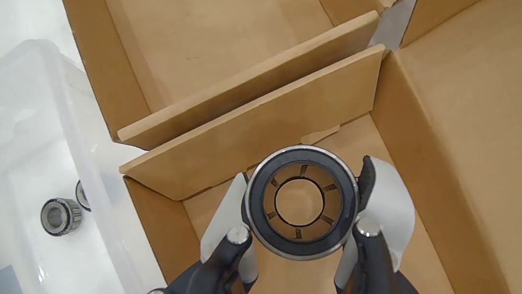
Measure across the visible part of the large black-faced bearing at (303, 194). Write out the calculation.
Real size ≈ 5.3 cm
Edges: (283, 256), (319, 147)
Apparent size = √((319 - 283)² + (256 - 147)²) = 115 px
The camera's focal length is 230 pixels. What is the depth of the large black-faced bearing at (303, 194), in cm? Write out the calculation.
Depth = focal length × real size / apparent size = 230 × 5.3 / 115 = 10.6 cm
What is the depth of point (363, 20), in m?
0.16
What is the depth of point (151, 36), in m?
0.23
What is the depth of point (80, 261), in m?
0.23
